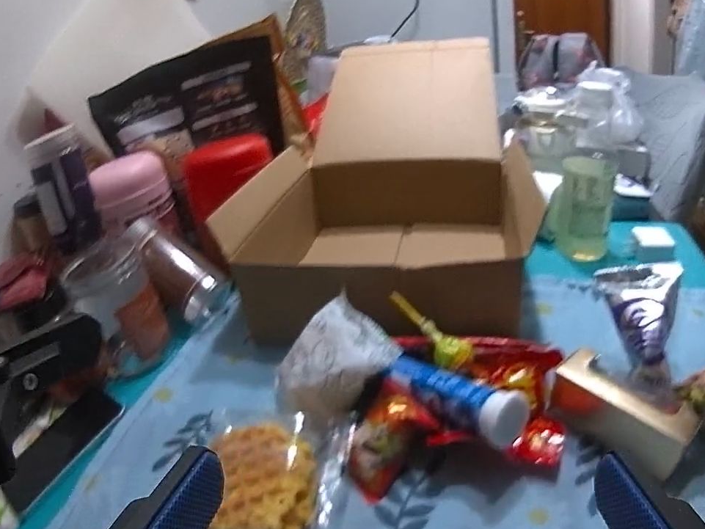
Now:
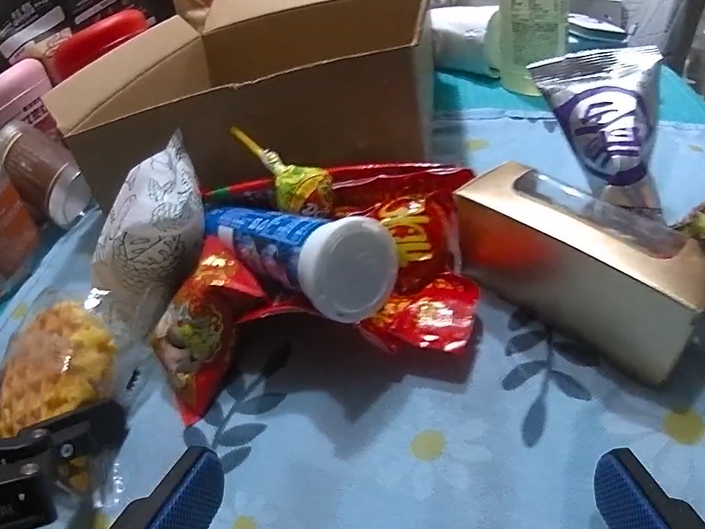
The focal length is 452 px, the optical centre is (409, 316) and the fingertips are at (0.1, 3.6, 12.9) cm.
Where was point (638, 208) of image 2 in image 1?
[657, 380]
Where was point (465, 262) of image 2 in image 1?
[551, 405]
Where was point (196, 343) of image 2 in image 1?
[388, 451]
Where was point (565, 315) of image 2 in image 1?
[611, 441]
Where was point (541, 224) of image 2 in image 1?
[603, 394]
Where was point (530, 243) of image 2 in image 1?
[593, 400]
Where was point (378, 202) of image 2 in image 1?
[501, 366]
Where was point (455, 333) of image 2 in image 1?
[552, 453]
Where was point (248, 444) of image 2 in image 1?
[425, 516]
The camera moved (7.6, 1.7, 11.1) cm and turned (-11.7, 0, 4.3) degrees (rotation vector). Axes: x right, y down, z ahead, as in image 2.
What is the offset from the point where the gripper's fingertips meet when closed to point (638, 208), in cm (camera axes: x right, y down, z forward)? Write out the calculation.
Match in image 1: (657, 380)
Lens distortion: too large to triangulate
Estimated depth ≈ 16.1 cm
Right of the camera ≈ 9.2 cm
Down from the camera ≈ -4.3 cm
Offset = (right, down, depth) - fingertips = (9.2, -4.3, 16.1) - (0.1, 3.6, 12.9) = (9.1, -7.9, 3.2) cm
Between the fingers? no
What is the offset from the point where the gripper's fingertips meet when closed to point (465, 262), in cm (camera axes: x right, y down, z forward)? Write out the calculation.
Match in image 1: (551, 405)
Lens distortion: too large to triangulate
Estimated depth ≈ 18.8 cm
Right of the camera = (x - centre x) · depth / focal length = (465 - 409) · 18.8 / 452 = 2.3 cm
Down from the camera = (y - centre y) · depth / focal length = (262 - 316) · 18.8 / 452 = -2.2 cm
Offset = (right, down, depth) - fingertips = (2.3, -2.2, 18.8) - (0.1, 3.6, 12.9) = (2.2, -5.8, 5.9) cm
Between the fingers? no
